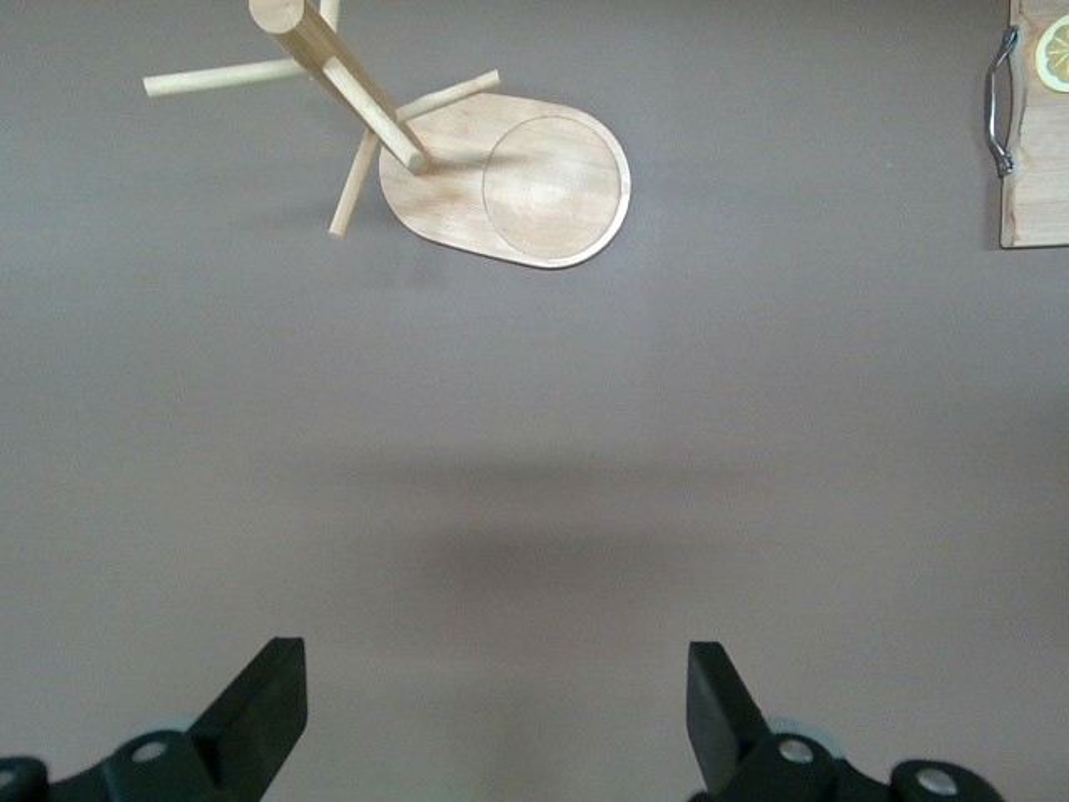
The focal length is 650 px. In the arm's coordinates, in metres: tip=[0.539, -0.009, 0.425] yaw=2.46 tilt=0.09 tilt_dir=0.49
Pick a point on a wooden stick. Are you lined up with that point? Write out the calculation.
Wooden stick: at (264, 71)
Where the gripper would land: (545, 395)
Error right in the image ≈ -0.135 m
Error up in the image ≈ 0.207 m
Image right, in the arm's axes = (cos(yaw), sin(yaw)) = (cos(2.46), sin(2.46)) = (-0.777, 0.630)
Image up, in the arm's axes = (-sin(yaw), cos(yaw)) = (-0.630, -0.777)
Move = error right × image right + error up × image up = -0.135 × (-0.777, 0.630) + 0.207 × (-0.630, -0.777) = (-0.026, -0.246) m
Target = tip + move = (0.539, -0.009) + (-0.026, -0.246) = (0.513, -0.255) m
Distance to move = √((-0.026)² + (-0.246)²) = 0.247 m
Lined up (within 0.02 m)? 0.247 ≥ 0.02, so no
